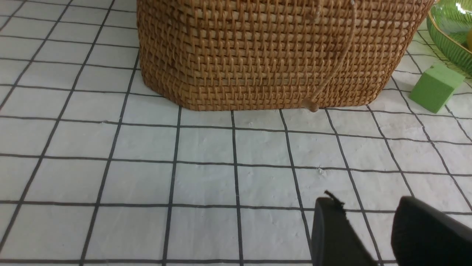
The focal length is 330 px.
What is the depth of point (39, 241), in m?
0.200
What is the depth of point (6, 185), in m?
0.224
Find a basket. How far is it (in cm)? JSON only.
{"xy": [277, 55], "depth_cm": 27.1}
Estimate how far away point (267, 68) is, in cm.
27.9
